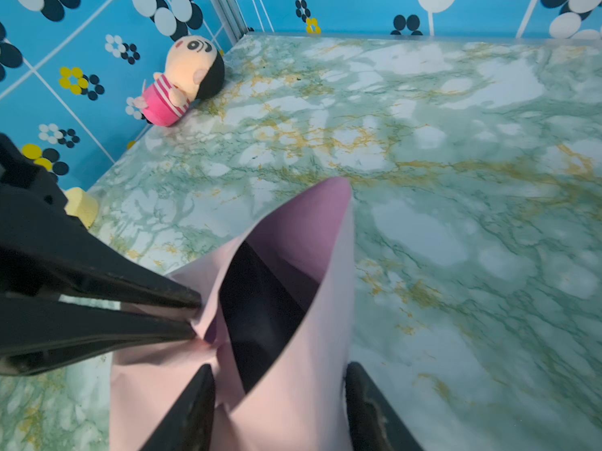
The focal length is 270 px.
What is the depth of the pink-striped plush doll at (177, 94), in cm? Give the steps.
Actual size ≈ 16.7 cm
Endpoints: (157, 124), (212, 45)
Size in the image = √((212 - 157)² + (124 - 45)²) = 96 px
Depth = focal length × actual size / size in the image = 270 × 16.7 / 96 = 47.0 cm
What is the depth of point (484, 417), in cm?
16.7
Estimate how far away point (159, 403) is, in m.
0.109
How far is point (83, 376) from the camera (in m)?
0.305
